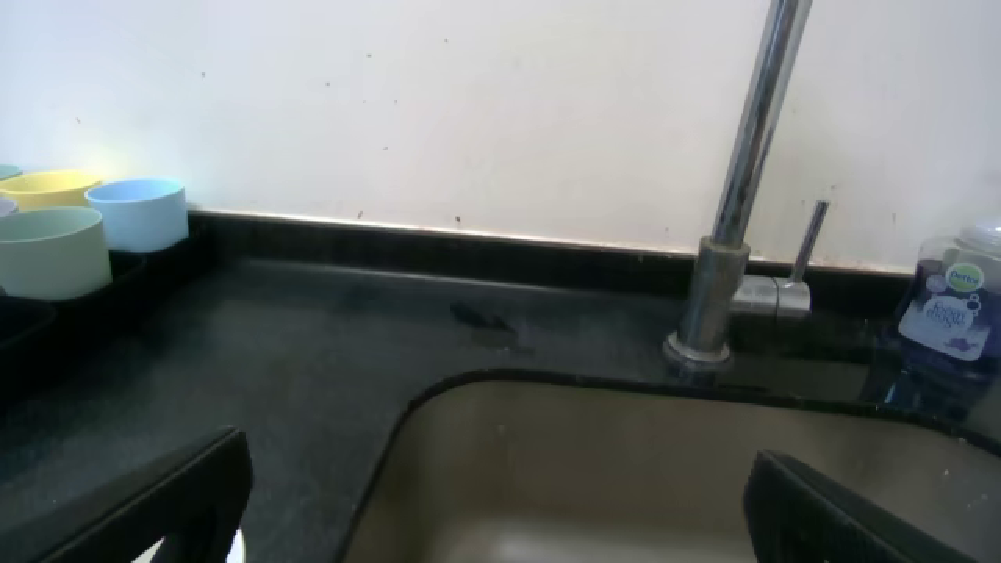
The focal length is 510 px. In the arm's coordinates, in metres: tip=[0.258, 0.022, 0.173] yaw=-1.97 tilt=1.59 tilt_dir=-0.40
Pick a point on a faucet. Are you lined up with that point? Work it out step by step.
Faucet: at (728, 291)
Where the gripper would land if lowered straight down: below the picture
Offset right in the picture ≈ 0.168 m
Offset up in the picture ≈ 0.273 m
Picture right, in the arm's axes = (cos(yaw), sin(yaw)) = (cos(-1.97), sin(-1.97)) = (-0.389, -0.921)
Picture up, in the arm's axes = (-sin(yaw), cos(yaw)) = (0.921, -0.389)
Move = offset right * picture right + offset up * picture up = 0.168 * (-0.389, -0.921) + 0.273 * (0.921, -0.389) = (0.186, -0.261) m
Goal = tip + move = (0.258, 0.022) + (0.186, -0.261) = (0.444, -0.239) m
Distance to move = sqrt(0.186^2 + (-0.261)^2) = 0.320 m
Lined up (within 0.02 m)? 0.320 >= 0.02, so no
